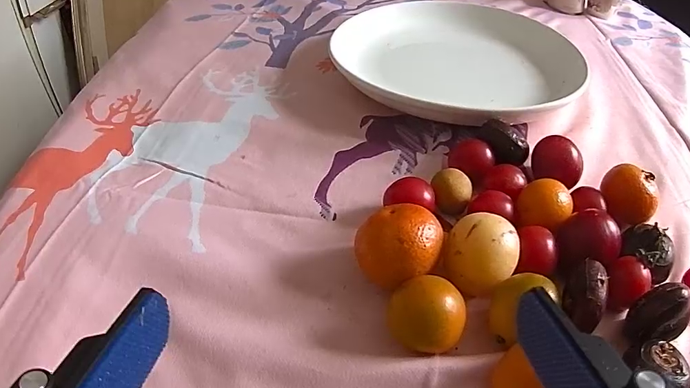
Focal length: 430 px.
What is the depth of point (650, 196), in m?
0.221
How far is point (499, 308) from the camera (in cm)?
18.5
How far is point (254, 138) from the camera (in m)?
0.339
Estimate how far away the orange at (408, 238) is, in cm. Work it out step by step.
Real size ≈ 4.7 cm
Endpoints: (357, 262), (440, 224)
Size in the image = √((440 − 357)² + (262 − 224)²) = 91 px
Distance from the camera = focal length × real size / size in the image = 430 × 4.7 / 91 = 22.2 cm
